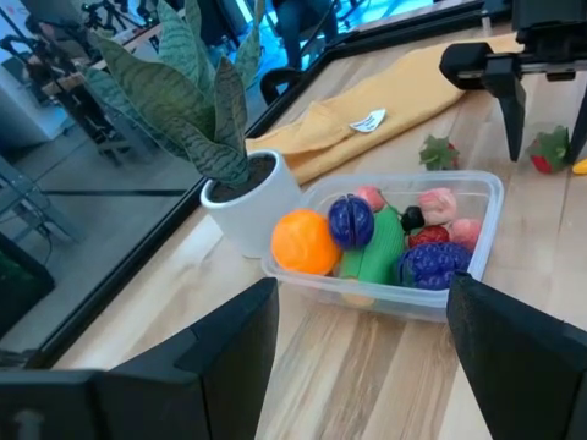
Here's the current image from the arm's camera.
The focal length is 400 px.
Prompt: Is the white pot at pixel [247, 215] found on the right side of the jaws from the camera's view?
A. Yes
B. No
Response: B. No

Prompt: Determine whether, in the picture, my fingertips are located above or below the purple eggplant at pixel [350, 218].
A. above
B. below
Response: B. below

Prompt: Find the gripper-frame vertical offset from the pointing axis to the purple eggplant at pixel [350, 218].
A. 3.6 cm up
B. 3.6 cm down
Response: B. 3.6 cm down

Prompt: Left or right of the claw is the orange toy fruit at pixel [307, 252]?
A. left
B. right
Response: A. left

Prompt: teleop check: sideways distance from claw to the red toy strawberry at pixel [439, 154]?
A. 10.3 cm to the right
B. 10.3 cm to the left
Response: A. 10.3 cm to the right

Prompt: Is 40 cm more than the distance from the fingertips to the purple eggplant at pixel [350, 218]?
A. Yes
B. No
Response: A. Yes

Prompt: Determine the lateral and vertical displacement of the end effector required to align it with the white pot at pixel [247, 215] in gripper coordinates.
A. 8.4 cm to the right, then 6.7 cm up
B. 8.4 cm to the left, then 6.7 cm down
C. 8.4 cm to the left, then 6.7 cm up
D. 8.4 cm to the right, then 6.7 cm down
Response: B. 8.4 cm to the left, then 6.7 cm down

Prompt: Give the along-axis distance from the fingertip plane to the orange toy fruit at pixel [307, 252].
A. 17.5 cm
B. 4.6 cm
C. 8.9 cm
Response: A. 17.5 cm

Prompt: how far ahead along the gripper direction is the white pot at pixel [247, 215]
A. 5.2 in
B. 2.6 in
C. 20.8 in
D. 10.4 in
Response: D. 10.4 in

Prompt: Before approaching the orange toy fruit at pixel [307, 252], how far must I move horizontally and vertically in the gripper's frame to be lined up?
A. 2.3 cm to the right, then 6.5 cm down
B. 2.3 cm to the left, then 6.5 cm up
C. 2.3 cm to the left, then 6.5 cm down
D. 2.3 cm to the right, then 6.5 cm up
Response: C. 2.3 cm to the left, then 6.5 cm down

